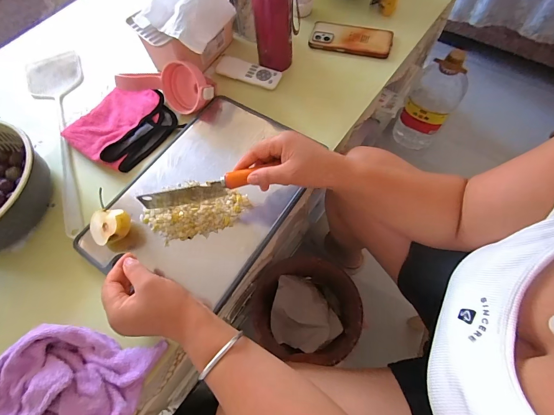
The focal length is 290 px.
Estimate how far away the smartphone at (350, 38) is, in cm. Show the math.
Edge pixels: (310, 34), (392, 45)
Actual span parallel to the image plane ~ 16.8 cm
Span in the image = sqrt((392 - 310)**2 + (45 - 34)**2) = 83 px
Distance = focal length * actual span / span in the image = 290 * 16.8 / 83 = 58.7 cm
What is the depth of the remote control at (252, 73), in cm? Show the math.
Edge pixels: (218, 62), (278, 83)
Actual span parallel to the image plane ~ 12.4 cm
Span in the image = sqrt((278 - 218)**2 + (83 - 62)**2) = 64 px
Distance = focal length * actual span / span in the image = 290 * 12.4 / 64 = 56.2 cm
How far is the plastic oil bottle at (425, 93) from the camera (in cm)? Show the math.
Edge pixels: (464, 50), (403, 146)
Actual span parallel to the image plane ~ 36.2 cm
Span in the image = sqrt((464 - 403)**2 + (146 - 50)**2) = 114 px
Distance = focal length * actual span / span in the image = 290 * 36.2 / 114 = 92.1 cm
